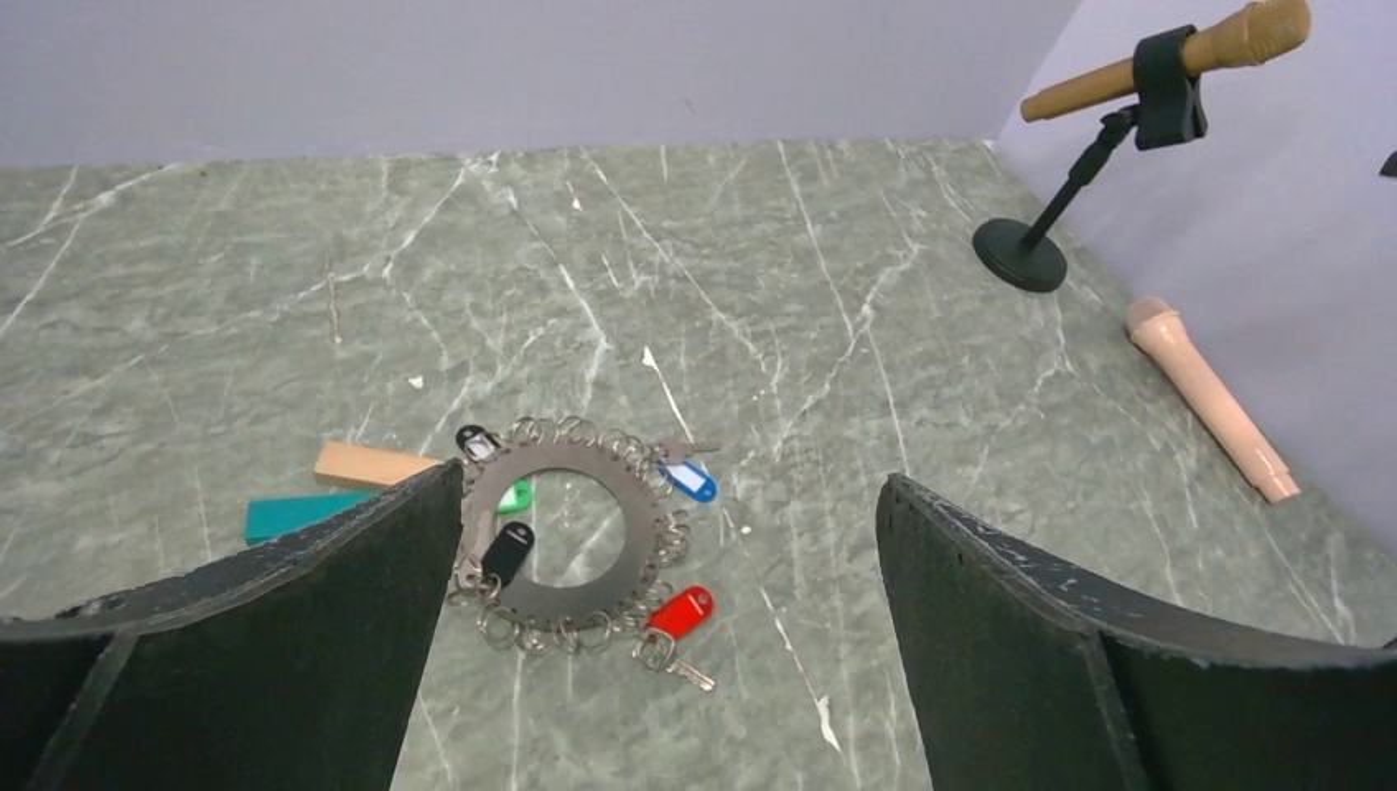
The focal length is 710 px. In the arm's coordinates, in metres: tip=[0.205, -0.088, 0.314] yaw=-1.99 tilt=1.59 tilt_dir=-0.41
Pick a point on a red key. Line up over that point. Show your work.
Red key: at (686, 610)
Going straight down, the gripper lands: below the image
Offset right in the image: about 0.072 m
Offset up in the image: about 0.106 m
Image right, in the arm's axes = (cos(yaw), sin(yaw)) = (cos(-1.99), sin(-1.99)) = (-0.407, -0.913)
Image up, in the arm's axes = (-sin(yaw), cos(yaw)) = (0.913, -0.407)
Move = offset right * image right + offset up * image up = 0.072 * (-0.407, -0.913) + 0.106 * (0.913, -0.407) = (0.067, -0.109) m
New position = tip + move = (0.205, -0.088) + (0.067, -0.109) = (0.272, -0.197) m
Length of the move = sqrt(0.067^2 + (-0.109)^2) = 0.128 m
Already lined up (within 0.02 m)? 0.128 >= 0.02, so no
